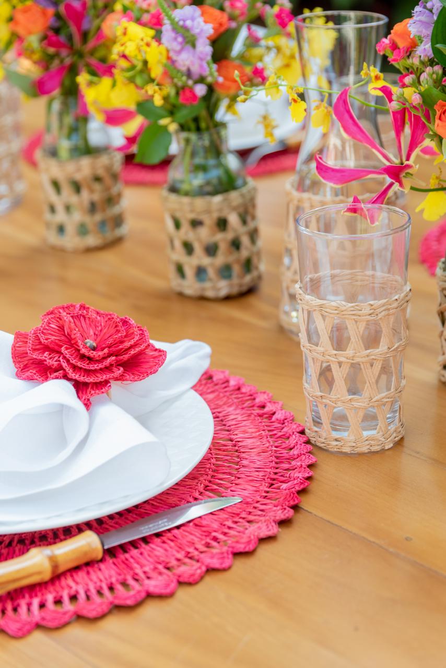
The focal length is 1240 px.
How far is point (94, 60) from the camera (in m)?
1.128
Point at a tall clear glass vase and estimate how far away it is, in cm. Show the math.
Position in the image: (333, 72)
Edge pixels: (290, 331), (349, 11)
Apparent size = √((349 - 290)² + (331 - 11)²) = 325 px
Actual size ≈ 24.7 cm
Depth = focal length · actual size / apparent size = 1240 · 24.7 / 325 = 94.2 cm
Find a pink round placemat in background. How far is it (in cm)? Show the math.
Position in the image: (160, 170)
Edge pixels: (24, 158), (295, 168)
Apparent size = √((295 - 24)² + (168 - 158)²) = 271 px
Actual size ≈ 30.3 cm
Depth = focal length · actual size / apparent size = 1240 · 30.3 / 271 = 138.6 cm
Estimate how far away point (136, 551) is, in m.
0.738
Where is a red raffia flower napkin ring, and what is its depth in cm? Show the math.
Position in the image: (85, 350)
Edge pixels: (12, 346), (165, 353)
Apparent size = √((165 - 12)² + (353 - 346)²) = 153 px
Actual size ≈ 9.8 cm
Depth = focal length · actual size / apparent size = 1240 · 9.8 / 153 = 79.4 cm
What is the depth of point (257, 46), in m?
1.008
